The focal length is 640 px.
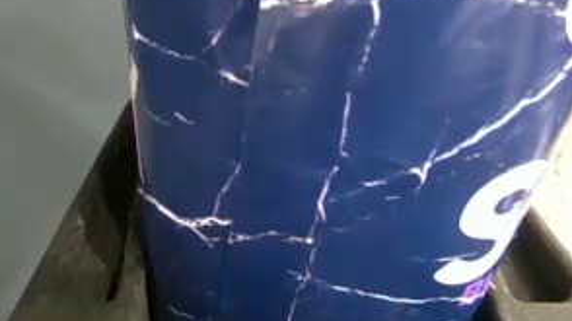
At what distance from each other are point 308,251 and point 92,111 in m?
0.151

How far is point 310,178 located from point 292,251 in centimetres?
1.1

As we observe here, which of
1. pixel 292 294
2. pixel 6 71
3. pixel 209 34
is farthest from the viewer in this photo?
pixel 6 71

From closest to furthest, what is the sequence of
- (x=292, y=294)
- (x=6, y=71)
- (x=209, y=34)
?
(x=209, y=34)
(x=292, y=294)
(x=6, y=71)

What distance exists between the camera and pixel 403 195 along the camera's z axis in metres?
0.064

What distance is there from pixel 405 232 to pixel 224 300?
0.023 m

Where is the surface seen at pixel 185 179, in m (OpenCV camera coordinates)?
(-0.011, 0.002, 0.066)

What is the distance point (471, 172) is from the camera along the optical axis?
63 mm

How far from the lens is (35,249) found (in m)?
0.166

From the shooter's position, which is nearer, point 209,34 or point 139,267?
point 209,34

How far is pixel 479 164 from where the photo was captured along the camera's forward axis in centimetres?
6.3

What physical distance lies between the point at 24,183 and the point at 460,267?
0.141m

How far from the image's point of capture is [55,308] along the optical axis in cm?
7.4

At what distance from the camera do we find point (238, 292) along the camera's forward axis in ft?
0.248

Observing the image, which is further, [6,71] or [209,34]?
[6,71]

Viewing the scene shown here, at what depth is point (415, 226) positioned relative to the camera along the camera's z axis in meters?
0.067

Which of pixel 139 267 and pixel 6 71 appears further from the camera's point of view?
pixel 6 71

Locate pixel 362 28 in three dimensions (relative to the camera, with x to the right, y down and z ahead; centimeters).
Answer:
(0.6, -1.1, 5.2)

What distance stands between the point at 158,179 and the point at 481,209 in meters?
0.034

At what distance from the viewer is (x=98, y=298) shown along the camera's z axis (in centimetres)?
7.5

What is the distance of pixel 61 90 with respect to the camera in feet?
0.678

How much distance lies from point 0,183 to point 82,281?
0.114 m

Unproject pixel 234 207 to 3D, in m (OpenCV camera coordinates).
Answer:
(-0.006, 0.005, 0.067)
